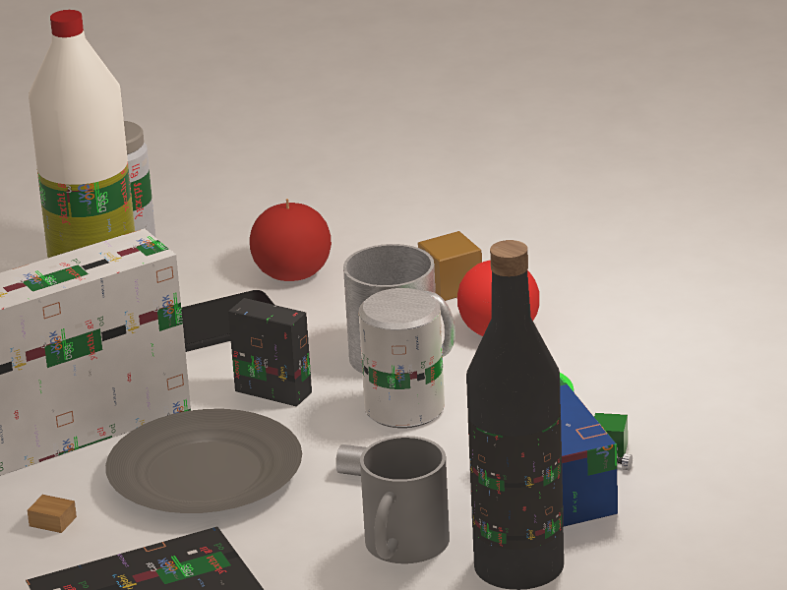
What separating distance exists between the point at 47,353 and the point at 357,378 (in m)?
0.313

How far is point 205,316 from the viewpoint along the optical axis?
2.814m

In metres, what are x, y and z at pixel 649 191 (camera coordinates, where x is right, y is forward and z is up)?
(0.269, 3.024, 0.109)

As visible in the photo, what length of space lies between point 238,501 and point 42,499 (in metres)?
0.173

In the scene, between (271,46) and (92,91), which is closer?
(92,91)

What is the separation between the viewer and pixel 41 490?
256.4cm

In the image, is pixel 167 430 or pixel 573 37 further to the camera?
pixel 573 37

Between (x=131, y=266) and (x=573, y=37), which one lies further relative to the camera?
(x=573, y=37)

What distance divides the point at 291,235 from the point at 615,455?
51.9 centimetres

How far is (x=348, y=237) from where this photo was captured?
2.964 metres

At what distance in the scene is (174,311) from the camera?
2.617 meters

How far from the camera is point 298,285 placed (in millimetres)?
2878

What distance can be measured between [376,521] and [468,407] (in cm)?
12.8

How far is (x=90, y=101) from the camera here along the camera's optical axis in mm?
2718

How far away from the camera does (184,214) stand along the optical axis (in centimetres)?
302.7

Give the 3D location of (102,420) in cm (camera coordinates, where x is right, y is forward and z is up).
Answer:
(-26.5, 262.3, -11.4)

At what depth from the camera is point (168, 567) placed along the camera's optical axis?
95.16 inches
